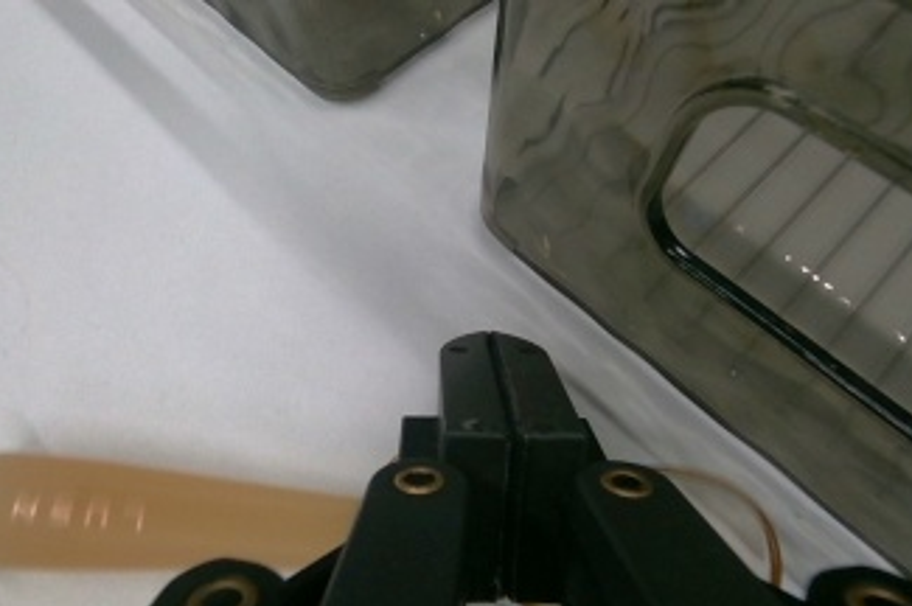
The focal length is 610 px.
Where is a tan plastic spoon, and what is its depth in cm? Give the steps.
Position in the image: (116, 512)
Opposite edges: (122, 460), (124, 569)
Size in the image = sqrt((124 - 122)^2 + (569 - 460)^2) = 109 px
True size ≈ 1.9 cm
Depth = focal length * true size / size in the image = 610 * 1.9 / 109 = 10.6 cm
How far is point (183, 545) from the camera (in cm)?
9.6
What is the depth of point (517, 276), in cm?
12.4
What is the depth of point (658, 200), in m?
0.09
